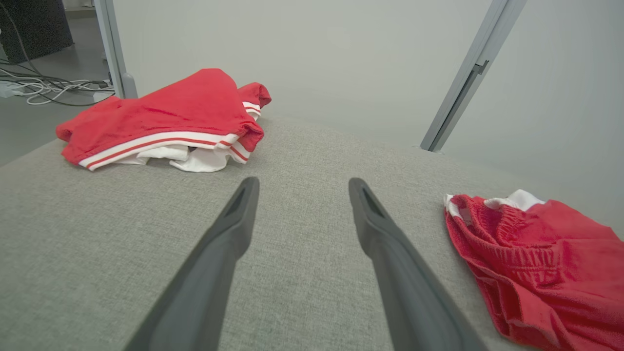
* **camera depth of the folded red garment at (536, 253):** 6.5 in.
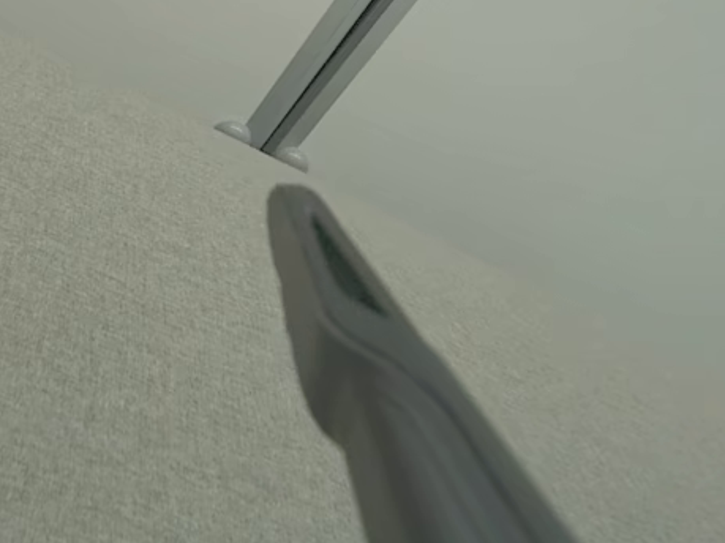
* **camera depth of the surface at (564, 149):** 33.4 in.
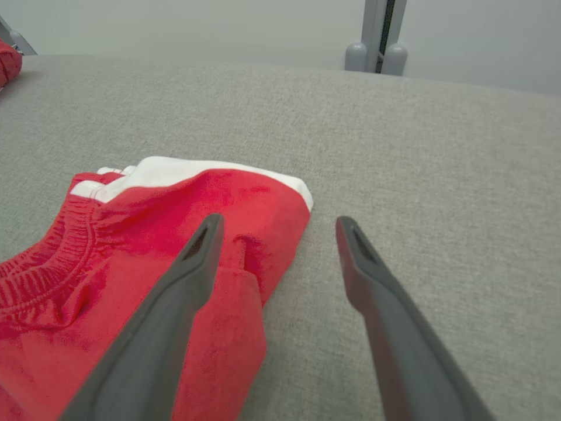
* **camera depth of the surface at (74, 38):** 28.8 in.
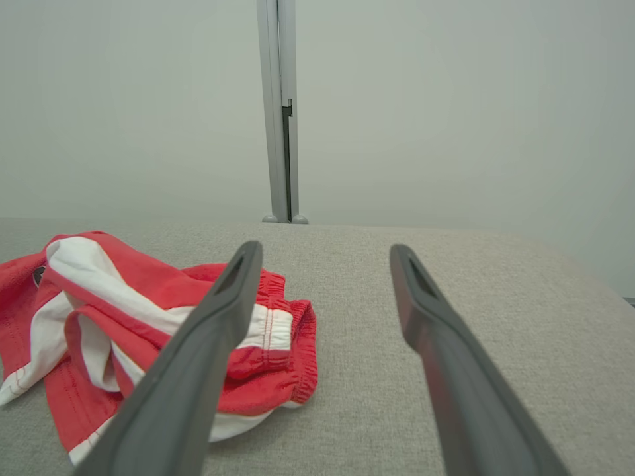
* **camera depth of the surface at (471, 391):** 2.4 in.
